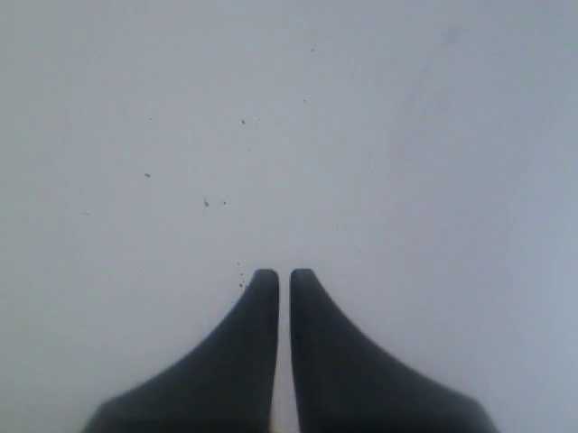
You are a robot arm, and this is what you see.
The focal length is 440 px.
i need the depth for the spot at pixel (x=281, y=217)
In centimetres, please. Leave out the unit.
Answer: 66.0
The spot at pixel (x=528, y=91) is how far from the camera? In centimetres, please. Leave out the unit.
Answer: 64.3
For this image, determine the depth of the spot at pixel (x=209, y=161). In centimetres, please. Leave out the unit.
Answer: 65.4
How far is it from the spot at pixel (x=528, y=91) over to the spot at pixel (x=209, y=161)? In centimetres, please. Leave out the unit.
Answer: 47.0
How far is the spot at pixel (x=49, y=67) from where the picture was taken? In centimetres, please. Leave out the unit.
Answer: 63.5
Distance of the spot at pixel (x=99, y=339) from the lens? In centimetres, please. Leave out the unit.
Answer: 63.4
